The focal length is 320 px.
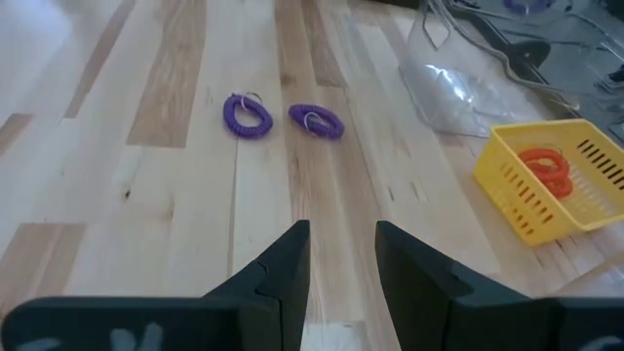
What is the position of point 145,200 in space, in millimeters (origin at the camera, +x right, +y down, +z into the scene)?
(-122, 16, 232)

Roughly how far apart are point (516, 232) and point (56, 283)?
35.8cm

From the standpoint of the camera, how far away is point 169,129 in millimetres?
280

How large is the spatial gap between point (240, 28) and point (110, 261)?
0.332 metres

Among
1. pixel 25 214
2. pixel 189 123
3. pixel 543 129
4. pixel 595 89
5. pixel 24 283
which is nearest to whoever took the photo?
pixel 24 283

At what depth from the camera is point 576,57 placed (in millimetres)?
463

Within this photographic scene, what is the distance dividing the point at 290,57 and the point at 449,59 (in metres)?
0.188

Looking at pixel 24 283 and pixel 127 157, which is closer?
pixel 24 283

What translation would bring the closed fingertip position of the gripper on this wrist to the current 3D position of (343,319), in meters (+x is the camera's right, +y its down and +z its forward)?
(0.010, 0.075, 0.100)

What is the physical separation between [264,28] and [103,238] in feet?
1.107

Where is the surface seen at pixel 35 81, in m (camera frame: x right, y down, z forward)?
(-0.247, -0.086, 0.279)

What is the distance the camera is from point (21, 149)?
0.234 metres

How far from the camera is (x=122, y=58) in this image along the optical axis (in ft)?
1.066

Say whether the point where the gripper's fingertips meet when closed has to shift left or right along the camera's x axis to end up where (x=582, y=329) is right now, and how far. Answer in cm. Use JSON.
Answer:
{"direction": "right", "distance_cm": 2.0}

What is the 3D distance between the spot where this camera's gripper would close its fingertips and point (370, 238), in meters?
0.153

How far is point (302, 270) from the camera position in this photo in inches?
3.20

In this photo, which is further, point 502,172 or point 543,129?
point 543,129

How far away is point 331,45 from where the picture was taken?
44.2 centimetres

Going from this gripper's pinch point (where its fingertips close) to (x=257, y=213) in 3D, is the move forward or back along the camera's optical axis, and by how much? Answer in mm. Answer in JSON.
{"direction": "forward", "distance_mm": 137}

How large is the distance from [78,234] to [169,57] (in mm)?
219

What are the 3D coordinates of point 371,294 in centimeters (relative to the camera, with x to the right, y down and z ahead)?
(4.2, 8.3, 22.4)

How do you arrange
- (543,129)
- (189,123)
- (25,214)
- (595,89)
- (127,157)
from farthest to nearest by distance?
(595,89) > (543,129) > (189,123) > (127,157) > (25,214)

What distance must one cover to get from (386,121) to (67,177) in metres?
0.300

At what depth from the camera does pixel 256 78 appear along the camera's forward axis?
1.166ft

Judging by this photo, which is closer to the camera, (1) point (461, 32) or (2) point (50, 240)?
(2) point (50, 240)

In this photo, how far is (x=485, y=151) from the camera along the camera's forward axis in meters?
0.305

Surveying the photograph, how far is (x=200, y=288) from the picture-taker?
0.661 ft
